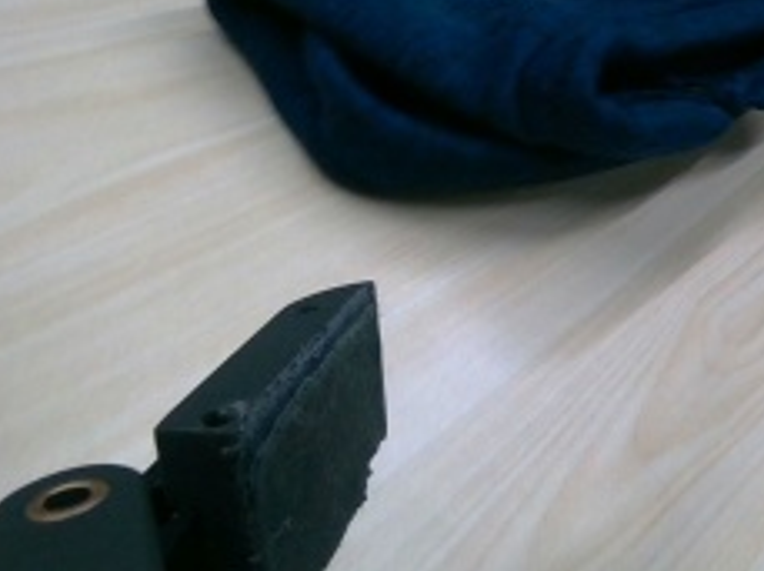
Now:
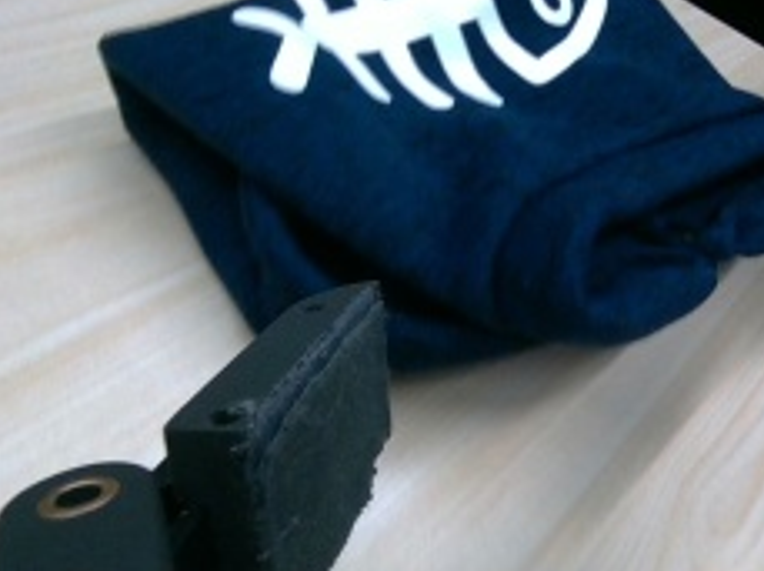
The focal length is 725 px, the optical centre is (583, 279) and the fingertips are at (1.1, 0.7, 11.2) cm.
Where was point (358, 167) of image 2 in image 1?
[403, 12]
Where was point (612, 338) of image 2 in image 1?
[623, 144]
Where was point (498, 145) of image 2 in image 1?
[526, 3]
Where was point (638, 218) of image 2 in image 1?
[652, 62]
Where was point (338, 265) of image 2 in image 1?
[384, 90]
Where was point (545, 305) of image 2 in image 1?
[560, 103]
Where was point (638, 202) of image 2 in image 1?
[652, 42]
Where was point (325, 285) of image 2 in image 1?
[371, 107]
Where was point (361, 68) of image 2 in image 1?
out of view
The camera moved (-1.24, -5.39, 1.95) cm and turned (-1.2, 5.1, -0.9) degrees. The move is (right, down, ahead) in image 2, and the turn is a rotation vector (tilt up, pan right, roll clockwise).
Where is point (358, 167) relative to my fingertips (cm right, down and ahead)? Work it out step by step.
Match in image 1: (403, 12)
Lens distortion: small
Corrected for the turn = (403, 12) rotated by (1.2, -5.1, 0.9) degrees = (336, -16)
Shift in y = -16 - 167 = -183 px
Pixels from centre = -16 - 279 = -295 px
Depth = (focal length * move down - pixels from centre * move ahead) / shift = (725 * (-5.39) - (-295) * 1.95) / (-183) = (-3907.75 - (-575.25)) / (-183) = -3332.5 / (-183) = 18.2 cm
Right of the camera = (x - centre x) * depth / focal length = (358 - 583) * 18.2 / 725 = -5.6 cm
Down from the camera = (y - centre y) * depth / focal length = (167 - 279) * 18.2 / 725 = -2.8 cm
From the fingertips = (right, down, depth) - fingertips = (-5.6, -2.8, 18.2) - (1.1, 0.7, 11.2) = (-6.7, -3.5, 7.0) cm
Is that point where the fingertips would close? no
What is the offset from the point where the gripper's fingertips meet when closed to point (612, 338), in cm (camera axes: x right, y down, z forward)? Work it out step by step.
Match in image 1: (623, 144)
Lens distortion: small
Corrected for the turn = (623, 144) rotated by (1.2, -5.1, 0.9) degrees = (561, 129)
Shift in y = 129 - 338 = -209 px
Pixels from centre = 129 - 279 = -150 px
Depth = (focal length * move down - pixels from centre * move ahead) / shift = (725 * (-5.39) - (-150) * 1.95) / (-209) = (-3907.75 - (-292.5)) / (-209) = -3615.25 / (-209) = 17.3 cm
Right of the camera = (x - centre x) * depth / focal length = (612 - 583) * 17.3 / 725 = 0.7 cm
Down from the camera = (y - centre y) * depth / focal length = (338 - 279) * 17.3 / 725 = 1.4 cm
From the fingertips = (right, down, depth) - fingertips = (0.7, 1.4, 17.3) - (1.1, 0.7, 11.2) = (-0.4, 0.7, 6.1) cm
Is that point where the fingertips would close? no
